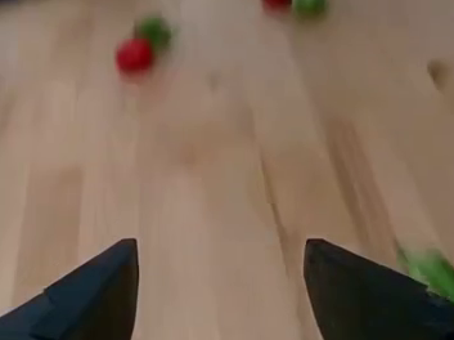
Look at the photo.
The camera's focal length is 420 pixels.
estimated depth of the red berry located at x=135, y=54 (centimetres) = 37.9
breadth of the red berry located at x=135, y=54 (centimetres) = 3.4
